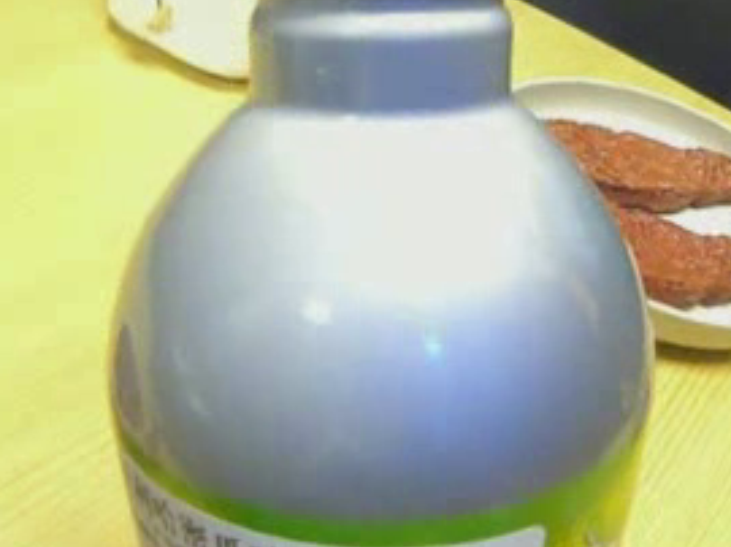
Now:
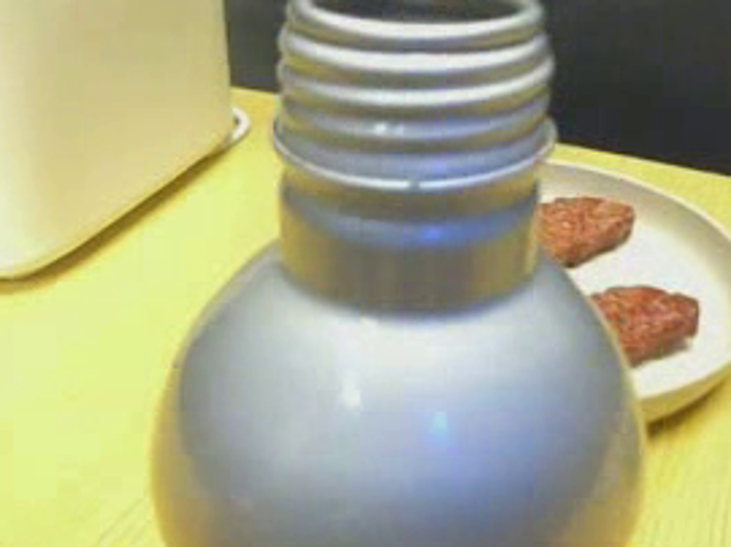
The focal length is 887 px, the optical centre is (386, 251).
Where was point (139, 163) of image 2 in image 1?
hidden
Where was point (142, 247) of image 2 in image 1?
hidden
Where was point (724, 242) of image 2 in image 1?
out of view
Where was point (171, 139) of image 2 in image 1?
hidden
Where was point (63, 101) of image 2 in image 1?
out of view
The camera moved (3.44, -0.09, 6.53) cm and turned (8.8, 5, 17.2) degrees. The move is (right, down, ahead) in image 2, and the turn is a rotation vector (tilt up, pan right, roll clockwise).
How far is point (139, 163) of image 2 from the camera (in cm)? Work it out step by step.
Same point in image 1: hidden, so can't triangulate
Depth by eye ≈ 47.2 cm
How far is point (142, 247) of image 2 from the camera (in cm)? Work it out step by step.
Same point in image 1: hidden, so can't triangulate
Depth by eye ≈ 42.4 cm
